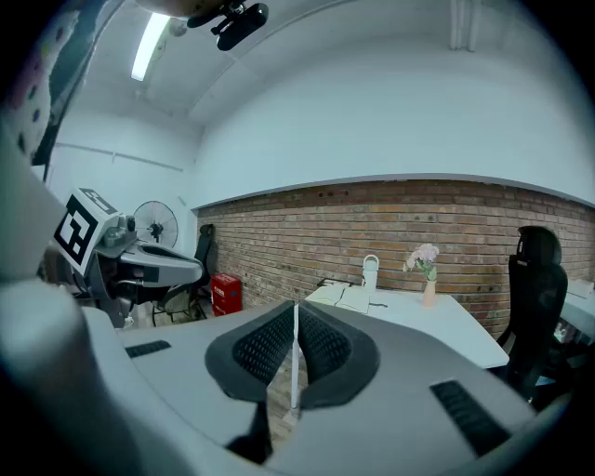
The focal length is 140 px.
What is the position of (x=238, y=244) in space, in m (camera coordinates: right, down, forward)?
(-0.677, 0.096, 1.514)

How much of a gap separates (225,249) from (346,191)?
1532mm

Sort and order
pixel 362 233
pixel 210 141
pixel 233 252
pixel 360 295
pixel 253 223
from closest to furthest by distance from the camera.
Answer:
pixel 360 295 → pixel 362 233 → pixel 253 223 → pixel 233 252 → pixel 210 141

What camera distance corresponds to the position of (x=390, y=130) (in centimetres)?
62.7

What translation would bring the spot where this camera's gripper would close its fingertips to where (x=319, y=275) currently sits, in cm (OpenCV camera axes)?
(15.9, 24.1, 89.6)

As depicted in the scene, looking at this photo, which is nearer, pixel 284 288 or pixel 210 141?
pixel 284 288

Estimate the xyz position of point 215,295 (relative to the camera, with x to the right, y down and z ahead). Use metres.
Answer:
(-0.967, 0.693, 1.425)

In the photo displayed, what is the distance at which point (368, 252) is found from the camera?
2.734 ft

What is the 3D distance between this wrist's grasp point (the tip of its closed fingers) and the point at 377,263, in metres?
0.782

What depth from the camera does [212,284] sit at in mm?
1454

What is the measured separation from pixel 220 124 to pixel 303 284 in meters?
2.579

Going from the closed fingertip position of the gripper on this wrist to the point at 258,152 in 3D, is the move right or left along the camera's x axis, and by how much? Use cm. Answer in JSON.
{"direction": "left", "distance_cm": 36.4}

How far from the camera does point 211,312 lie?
58.43 inches

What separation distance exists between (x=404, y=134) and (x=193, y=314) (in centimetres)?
253.8

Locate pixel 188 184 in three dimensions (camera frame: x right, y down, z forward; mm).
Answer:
(-1992, -923, 2081)

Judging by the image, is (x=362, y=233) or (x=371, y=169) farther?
(x=362, y=233)

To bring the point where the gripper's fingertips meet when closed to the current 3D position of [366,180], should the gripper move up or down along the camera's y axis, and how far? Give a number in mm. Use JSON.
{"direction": "up", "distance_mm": 395}

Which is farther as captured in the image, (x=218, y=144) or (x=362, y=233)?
(x=218, y=144)

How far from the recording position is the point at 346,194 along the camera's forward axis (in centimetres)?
91.5

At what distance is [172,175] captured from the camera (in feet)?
6.037

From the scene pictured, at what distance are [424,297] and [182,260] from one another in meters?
0.869

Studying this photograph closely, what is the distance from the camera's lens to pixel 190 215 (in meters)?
2.152

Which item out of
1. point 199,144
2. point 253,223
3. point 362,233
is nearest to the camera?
point 362,233

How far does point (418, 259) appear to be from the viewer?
516mm

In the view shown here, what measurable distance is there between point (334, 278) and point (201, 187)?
2236 mm

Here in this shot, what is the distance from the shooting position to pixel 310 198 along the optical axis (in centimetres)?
105.4

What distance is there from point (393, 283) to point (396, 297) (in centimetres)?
12.6
